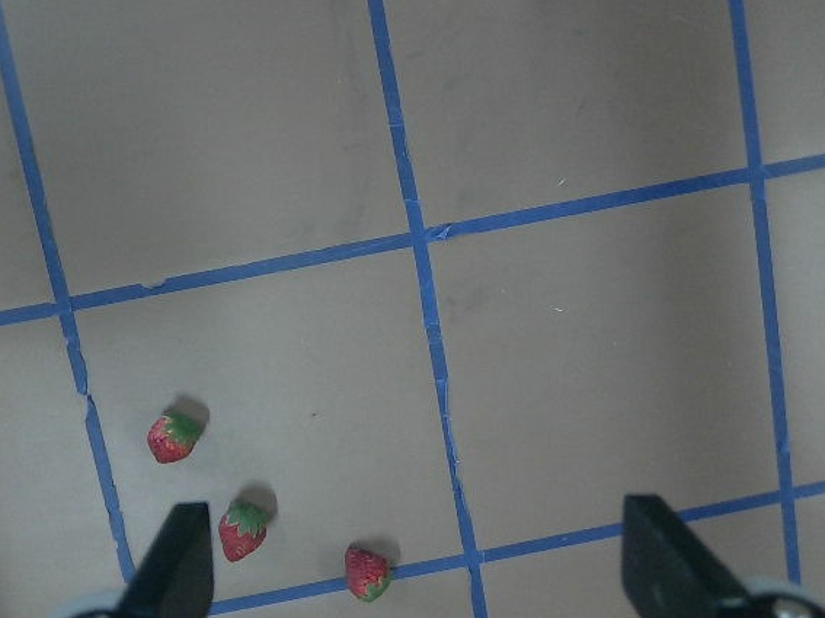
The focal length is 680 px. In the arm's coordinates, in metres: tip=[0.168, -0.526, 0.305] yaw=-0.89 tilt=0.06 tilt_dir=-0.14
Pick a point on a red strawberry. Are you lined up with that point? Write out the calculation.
Red strawberry: pixel (367, 570)
Spot straight below the gripper: (365, 327)
Error right in the image ≈ -0.003 m
Error up in the image ≈ -0.165 m
Image right, in the arm's axes = (cos(yaw), sin(yaw)) = (cos(-0.89), sin(-0.89)) = (0.629, -0.777)
Image up, in the arm's axes = (-sin(yaw), cos(yaw)) = (0.777, 0.629)
Move = error right × image right + error up × image up = -0.003 × (0.629, -0.777) + (-0.165) × (0.777, 0.629) = (-0.130, -0.101) m
Goal = tip + move = (0.168, -0.526) + (-0.130, -0.101) = (0.038, -0.627) m
Length of the move = √((-0.130)² + (-0.101)²) = 0.165 m
Lined up (within 0.02 m)? 0.165 ≥ 0.02, so no
